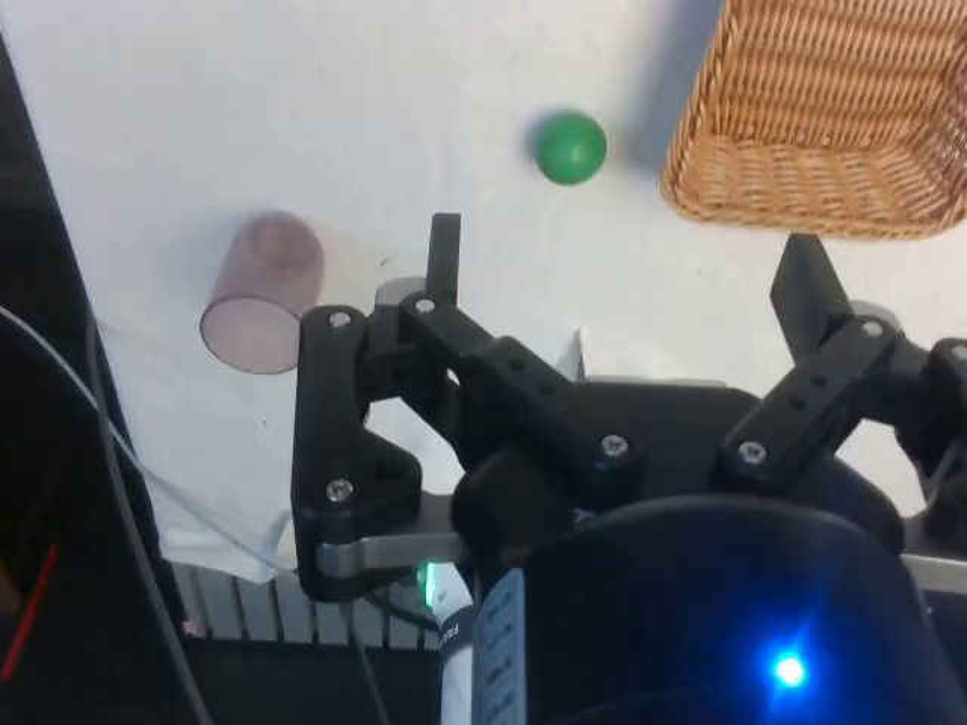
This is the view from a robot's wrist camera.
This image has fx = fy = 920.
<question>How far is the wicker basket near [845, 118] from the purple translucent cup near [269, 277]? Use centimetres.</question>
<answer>36.7</answer>
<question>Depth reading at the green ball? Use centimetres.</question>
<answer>55.2</answer>
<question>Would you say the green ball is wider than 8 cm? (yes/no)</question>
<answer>No</answer>
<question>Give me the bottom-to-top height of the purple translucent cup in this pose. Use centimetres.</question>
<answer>10.2</answer>
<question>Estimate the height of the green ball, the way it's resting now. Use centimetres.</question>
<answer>4.0</answer>
